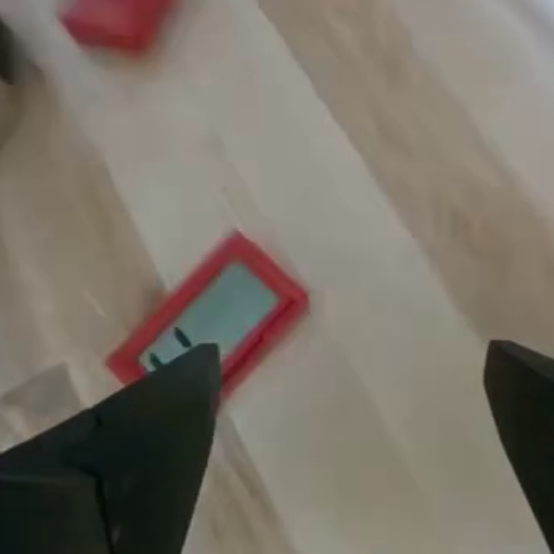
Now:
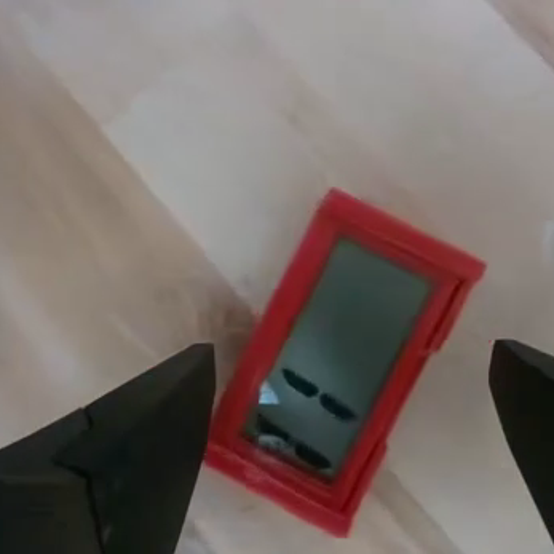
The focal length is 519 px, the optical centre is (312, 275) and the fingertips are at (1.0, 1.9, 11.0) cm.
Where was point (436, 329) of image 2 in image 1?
[272, 320]
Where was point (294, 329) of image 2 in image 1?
[189, 306]
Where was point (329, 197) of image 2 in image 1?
[231, 234]
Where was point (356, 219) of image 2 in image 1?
[243, 249]
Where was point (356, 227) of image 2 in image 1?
[243, 255]
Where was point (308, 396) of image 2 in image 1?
[184, 347]
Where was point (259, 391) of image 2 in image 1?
[156, 337]
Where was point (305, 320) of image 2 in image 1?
[196, 299]
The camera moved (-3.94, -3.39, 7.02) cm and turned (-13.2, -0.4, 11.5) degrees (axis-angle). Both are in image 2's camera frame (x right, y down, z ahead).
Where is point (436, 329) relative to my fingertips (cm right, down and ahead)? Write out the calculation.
Match in image 1: (272, 320)
Lens distortion: small
With the camera's turn undone = (272, 320) rotated by (13.2, 0.4, -11.5) degrees = (273, 207)
Disparity in x = 273 - 436 = -163 px
Pixels from centre = 273 - 312 = -39 px
Depth = (focal length × move right - pixels from centre × move ahead) / disparity = (519 × (-3.94) - (-39) × 7.02) / (-163) = (-2044.86 - (-273.78)) / (-163) = -1771.08 / (-163) = 10.9 cm
Right of the camera = (x - centre x) × depth / focal length = (436 - 312) × 10.9 / 519 = 2.6 cm
Down from the camera = (y - centre y) × depth / focal length = (329 - 275) × 10.9 / 519 = 1.1 cm
Offset = (right, down, depth) - fingertips = (2.6, 1.1, 10.9) - (1.0, 1.9, 11.0) = (1.6, -0.8, -0.1) cm
Between the fingers? yes
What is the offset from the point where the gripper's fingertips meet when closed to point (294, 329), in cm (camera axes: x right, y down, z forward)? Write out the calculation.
Match in image 1: (189, 306)
Lens distortion: small
With the camera's turn undone = (189, 306) rotated by (13.2, 0.4, -11.5) degrees = (189, 210)
Disparity in y = 210 - 329 = -119 px
Pixels from centre = 210 - 275 = -65 px
Depth = (focal length × move down - pixels from centre × move ahead) / disparity = (519 × (-3.39) - (-65) × 7.02) / (-119) = (-1759.41 - (-456.3)) / (-119) = -1303.11 / (-119) = 11.0 cm
Right of the camera = (x - centre x) × depth / focal length = (294 - 312) × 11.0 / 519 = -0.4 cm
Down from the camera = (y - centre y) × depth / focal length = (329 - 275) × 11.0 / 519 = 1.1 cm
Offset = (right, down, depth) - fingertips = (-0.4, 1.1, 11.0) - (1.0, 1.9, 11.0) = (-1.4, -0.8, 0.0) cm
Between the fingers? yes
